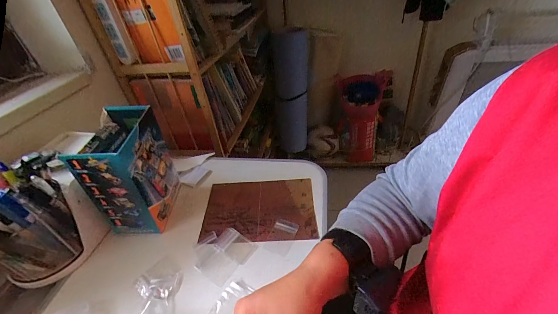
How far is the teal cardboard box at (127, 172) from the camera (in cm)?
43.8
